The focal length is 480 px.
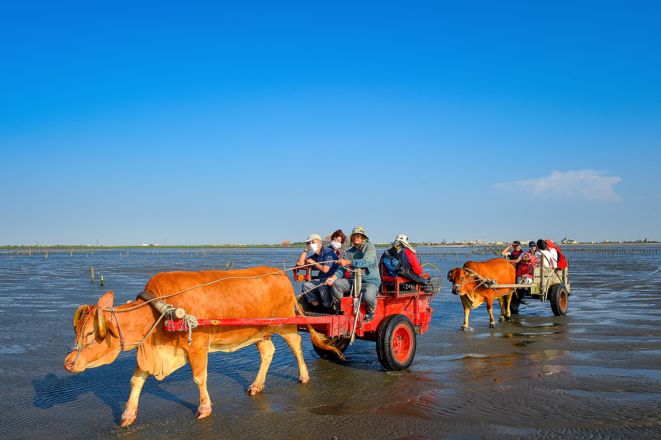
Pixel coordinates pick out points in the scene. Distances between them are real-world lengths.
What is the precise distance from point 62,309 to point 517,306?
15074 millimetres

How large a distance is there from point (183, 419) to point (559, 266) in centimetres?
1305

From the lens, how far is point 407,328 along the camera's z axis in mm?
8446

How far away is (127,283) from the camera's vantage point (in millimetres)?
27055

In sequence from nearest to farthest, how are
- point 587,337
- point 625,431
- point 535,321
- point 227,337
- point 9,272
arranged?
point 625,431
point 227,337
point 587,337
point 535,321
point 9,272

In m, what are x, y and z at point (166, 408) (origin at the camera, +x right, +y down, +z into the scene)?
(-2.16, 2.47, 6.32)

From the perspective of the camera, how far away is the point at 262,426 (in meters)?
5.60

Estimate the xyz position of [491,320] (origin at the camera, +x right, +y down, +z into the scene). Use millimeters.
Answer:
(4241, 2664, 12804)

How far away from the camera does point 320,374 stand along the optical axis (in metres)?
8.05

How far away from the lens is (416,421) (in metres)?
5.67

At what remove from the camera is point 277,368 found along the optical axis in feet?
27.7

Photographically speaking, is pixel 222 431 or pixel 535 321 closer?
pixel 222 431

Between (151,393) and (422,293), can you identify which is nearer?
(151,393)

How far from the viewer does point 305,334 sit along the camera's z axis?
12051 mm

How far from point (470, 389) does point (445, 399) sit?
24.0 inches

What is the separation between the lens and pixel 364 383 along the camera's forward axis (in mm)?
7423

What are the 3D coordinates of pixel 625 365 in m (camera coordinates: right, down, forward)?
(4.94, 2.45, 8.16)

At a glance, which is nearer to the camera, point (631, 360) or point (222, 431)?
point (222, 431)

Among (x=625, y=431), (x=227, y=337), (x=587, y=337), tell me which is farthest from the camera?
(x=587, y=337)

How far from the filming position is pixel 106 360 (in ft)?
18.0

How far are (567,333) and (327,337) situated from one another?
21.8ft

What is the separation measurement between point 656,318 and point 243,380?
38.1ft

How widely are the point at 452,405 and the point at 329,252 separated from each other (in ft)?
10.6
